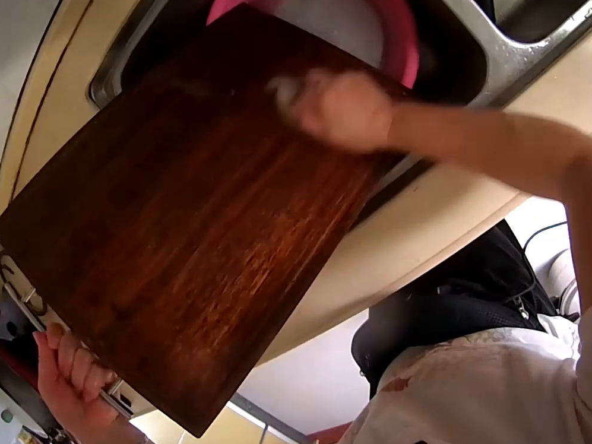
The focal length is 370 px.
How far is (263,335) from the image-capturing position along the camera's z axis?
304mm

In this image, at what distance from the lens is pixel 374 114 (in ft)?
1.084

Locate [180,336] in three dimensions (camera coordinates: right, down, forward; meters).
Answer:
(-0.097, 0.097, 0.288)

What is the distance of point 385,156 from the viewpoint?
0.388 metres

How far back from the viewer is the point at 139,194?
331mm

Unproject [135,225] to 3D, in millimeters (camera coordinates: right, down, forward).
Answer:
(-150, 5, 319)

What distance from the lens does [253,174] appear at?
354 mm

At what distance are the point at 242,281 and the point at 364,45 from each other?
1.180 feet

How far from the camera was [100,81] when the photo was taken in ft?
1.354

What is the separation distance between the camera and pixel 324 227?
345mm

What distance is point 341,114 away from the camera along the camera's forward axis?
33.2 cm

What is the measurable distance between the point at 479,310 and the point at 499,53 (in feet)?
0.936

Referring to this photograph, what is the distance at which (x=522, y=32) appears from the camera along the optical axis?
1.297ft

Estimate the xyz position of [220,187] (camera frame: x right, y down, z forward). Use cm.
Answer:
(-7.2, -3.2, 34.5)

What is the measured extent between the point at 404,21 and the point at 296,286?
1.160ft

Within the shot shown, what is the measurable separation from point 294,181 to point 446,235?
0.183 m
